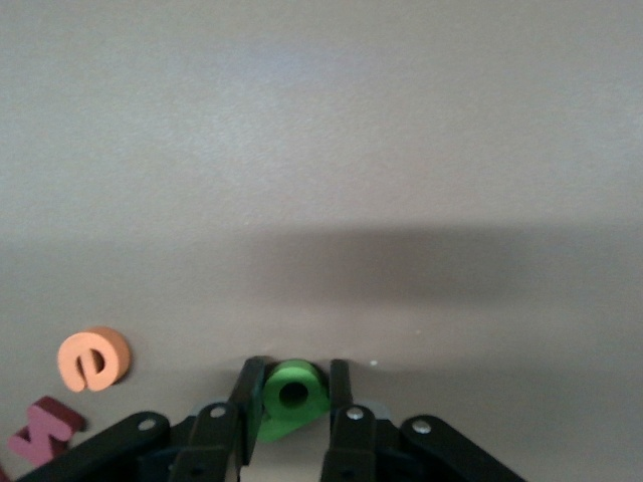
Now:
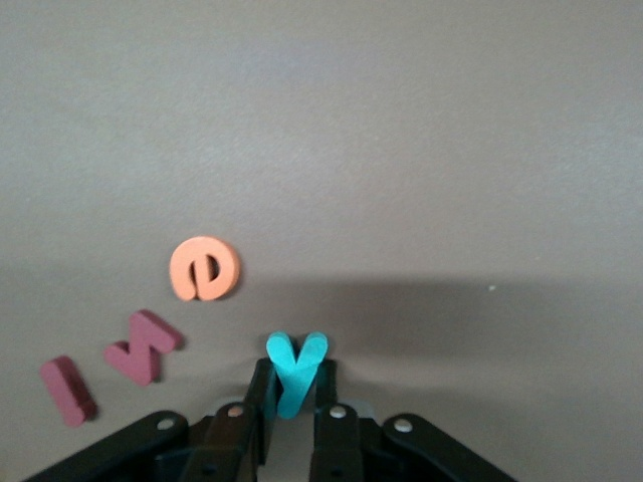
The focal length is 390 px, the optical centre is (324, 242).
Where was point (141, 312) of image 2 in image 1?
[38, 403]
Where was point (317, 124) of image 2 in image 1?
[188, 210]
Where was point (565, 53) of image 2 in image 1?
[435, 120]
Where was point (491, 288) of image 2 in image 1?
[374, 361]
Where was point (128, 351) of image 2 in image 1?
[29, 441]
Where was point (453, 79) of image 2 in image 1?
[321, 155]
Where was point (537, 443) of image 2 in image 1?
out of view
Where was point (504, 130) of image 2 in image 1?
[377, 204]
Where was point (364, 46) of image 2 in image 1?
[226, 127]
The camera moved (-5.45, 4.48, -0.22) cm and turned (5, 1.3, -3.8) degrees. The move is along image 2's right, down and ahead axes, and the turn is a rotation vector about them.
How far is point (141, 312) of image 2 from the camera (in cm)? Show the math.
Same point in image 1: (38, 403)
Lens distortion: small
Without the rotation = (38, 403) rotated by (-5, -1.3, 3.8) degrees = (1, 427)
Disparity in x = 1 - 141 = -140 px
Pixels from centre = 1 - 324 = -323 px
Depth = (focal length * move right - pixels from centre * move ahead) / disparity = (390 * (-5.45) - (-323) * (-0.22)) / (-140) = (-2125.5 - 71.06) / (-140) = -2196.56 / (-140) = 15.7 cm
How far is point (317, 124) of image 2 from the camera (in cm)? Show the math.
Same point in image 1: (188, 210)
Lens distortion: small
Without the rotation = (188, 210) rotated by (-5, -1.3, 3.8) degrees = (180, 235)
Disparity in x = 180 - 317 = -137 px
Pixels from centre = 180 - 324 = -144 px
Depth = (focal length * move right - pixels from centre * move ahead) / disparity = (390 * (-5.45) - (-144) * (-0.22)) / (-137) = (-2125.5 - 31.68) / (-137) = -2157.18 / (-137) = 15.7 cm
